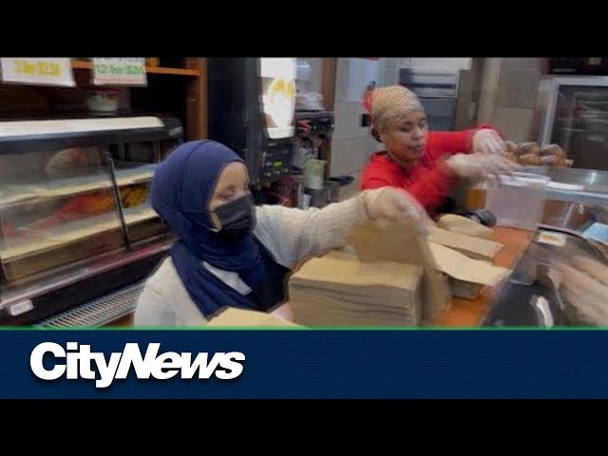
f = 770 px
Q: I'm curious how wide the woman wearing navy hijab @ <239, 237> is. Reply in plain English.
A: Probably around 39 cm.
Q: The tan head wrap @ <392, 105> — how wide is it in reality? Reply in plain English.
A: Just about 15 cm.
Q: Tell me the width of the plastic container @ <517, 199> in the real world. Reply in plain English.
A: About 18 cm, judging by the image.
